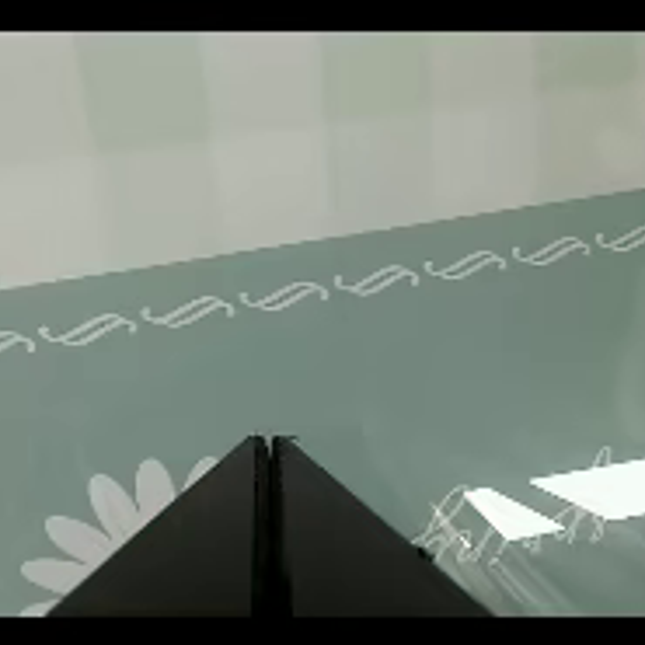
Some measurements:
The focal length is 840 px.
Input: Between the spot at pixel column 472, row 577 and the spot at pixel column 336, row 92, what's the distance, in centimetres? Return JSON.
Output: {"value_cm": 21.1}
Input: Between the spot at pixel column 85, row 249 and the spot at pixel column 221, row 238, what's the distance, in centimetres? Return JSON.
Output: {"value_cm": 4.7}
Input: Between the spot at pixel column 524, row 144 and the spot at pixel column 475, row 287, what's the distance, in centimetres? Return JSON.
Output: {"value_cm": 5.6}
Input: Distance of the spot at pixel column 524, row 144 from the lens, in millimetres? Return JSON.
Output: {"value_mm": 315}
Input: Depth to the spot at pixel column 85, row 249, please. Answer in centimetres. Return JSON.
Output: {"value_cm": 28.2}
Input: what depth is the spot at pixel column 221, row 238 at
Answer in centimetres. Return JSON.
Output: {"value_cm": 29.4}
